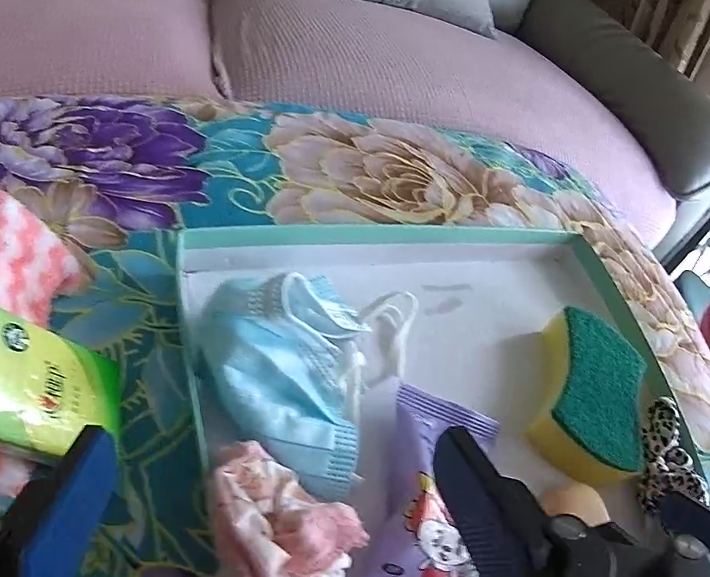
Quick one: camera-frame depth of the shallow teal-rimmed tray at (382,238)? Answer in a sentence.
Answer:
In this image, the depth of the shallow teal-rimmed tray at (382,238) is roughly 26cm.
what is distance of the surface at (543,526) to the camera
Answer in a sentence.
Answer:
From where the picture was taken, the surface at (543,526) is about 8cm away.
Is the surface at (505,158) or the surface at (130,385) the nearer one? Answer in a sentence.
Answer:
Of the surface at (505,158) and the surface at (130,385), the lower depth value goes to the surface at (130,385).
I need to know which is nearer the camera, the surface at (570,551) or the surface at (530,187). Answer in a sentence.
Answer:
Comparing the surface at (570,551) and the surface at (530,187), the smaller distance from the camera belongs to the surface at (570,551).
